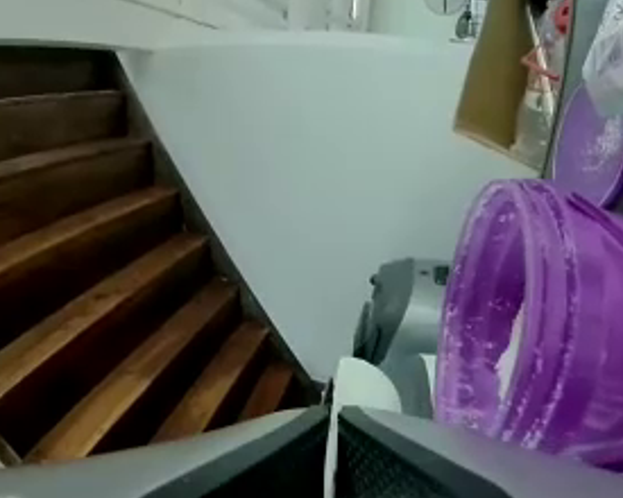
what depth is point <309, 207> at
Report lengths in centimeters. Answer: 152.6
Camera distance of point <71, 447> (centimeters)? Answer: 79.2
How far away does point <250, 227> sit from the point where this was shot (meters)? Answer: 1.614
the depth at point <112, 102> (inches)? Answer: 54.9
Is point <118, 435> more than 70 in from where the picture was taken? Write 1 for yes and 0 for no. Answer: 0
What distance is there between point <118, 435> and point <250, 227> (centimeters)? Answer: 101.6
